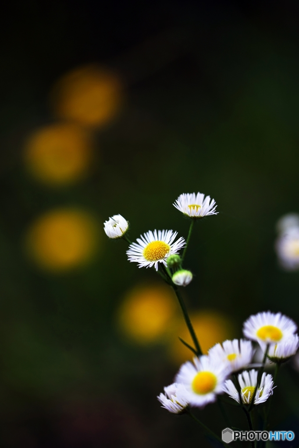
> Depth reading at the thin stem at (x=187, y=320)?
Around 0.151 m.
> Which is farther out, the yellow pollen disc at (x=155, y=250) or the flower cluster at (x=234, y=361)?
That would be the yellow pollen disc.
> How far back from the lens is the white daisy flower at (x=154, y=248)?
Around 0.165 m.
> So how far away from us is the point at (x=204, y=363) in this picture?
I'd say 0.133 m.
